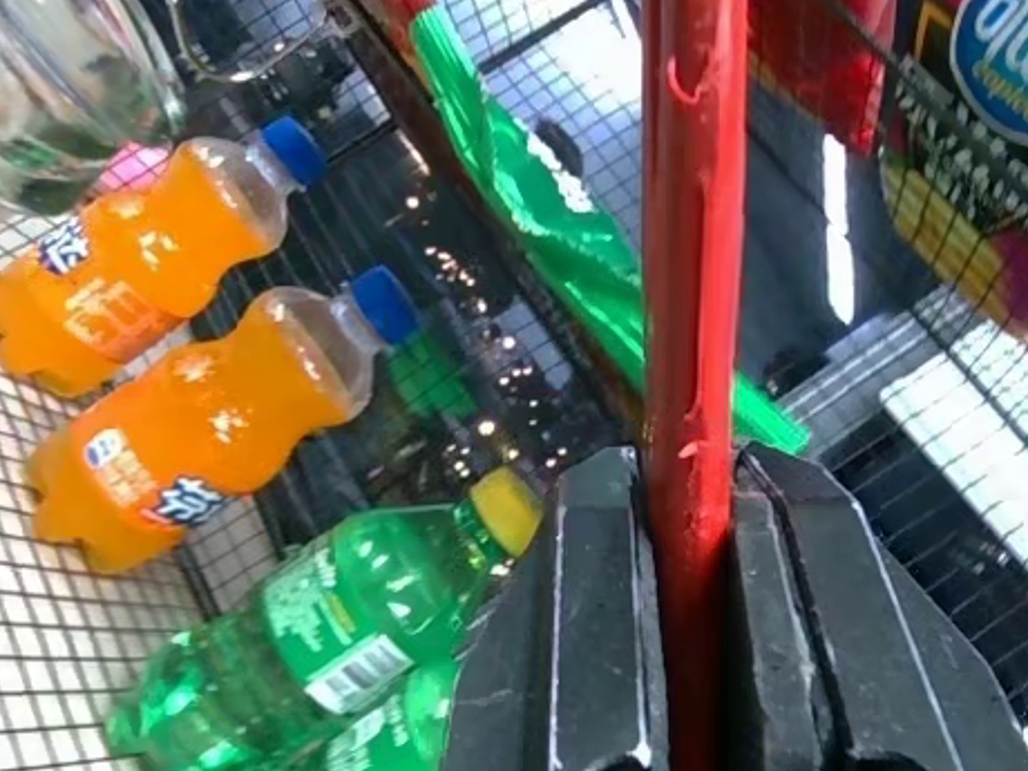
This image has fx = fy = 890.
In a horizontally flipped copy of this photo, which side of the bottle at (135, 264) would the cap at (508, 506) be on: right or left? Left.
If a wiper moved rightward across the whole photo, which would it pass later, the bottle at (135, 264) or the cap at (508, 506)? The cap.
